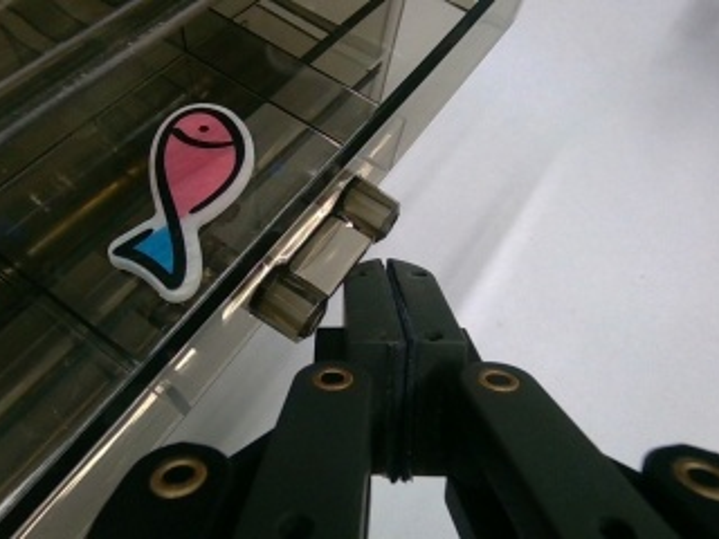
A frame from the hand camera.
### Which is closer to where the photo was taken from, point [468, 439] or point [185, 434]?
Point [468, 439], I think.

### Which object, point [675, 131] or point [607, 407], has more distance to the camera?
It would be point [675, 131].

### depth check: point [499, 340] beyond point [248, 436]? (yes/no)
Yes

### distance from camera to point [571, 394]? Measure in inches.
I'd estimate 7.2 in.

